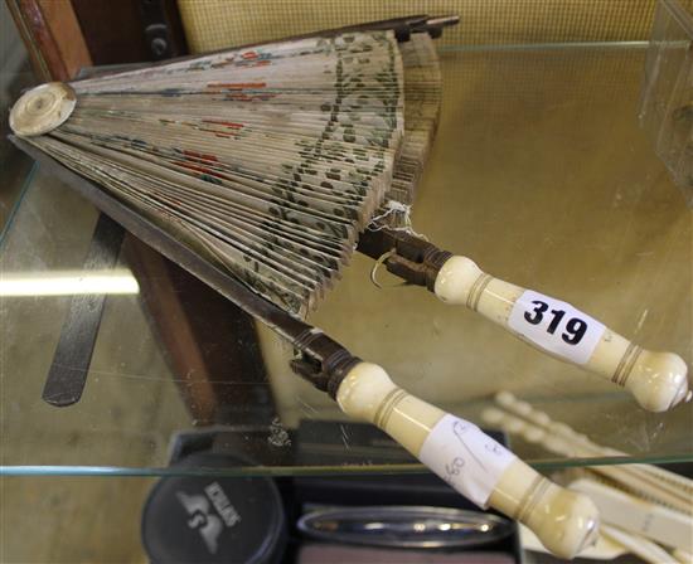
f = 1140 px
<question>How far is the number 319 label located at <556, 326> to the white handwritten tag located at <465, 457>? A rough figure will do.</question>
<answer>7 cm.</answer>
<question>Distance, the turned ivory handle located at <470, 461> to the spot at pixel <97, 398>? A rough figure will do.</question>
<answer>19 cm.</answer>
<question>In this image, which is closer: the spot at pixel <223, 457> or the white handwritten tag located at <465, 457>?</question>
<answer>The white handwritten tag located at <465, 457>.</answer>
<question>Tell me which of the turned ivory handle located at <470, 461> and the spot at pixel <97, 398> sits nearer to the lens.</question>
<answer>The turned ivory handle located at <470, 461>.</answer>
<question>which is deeper the spot at pixel <521, 316> or the spot at pixel <492, 341></question>
<answer>The spot at pixel <492, 341>.</answer>
<question>What's the distance from my viewpoint to the number 319 label? A rough figure will do.</question>
<answer>44 cm.</answer>
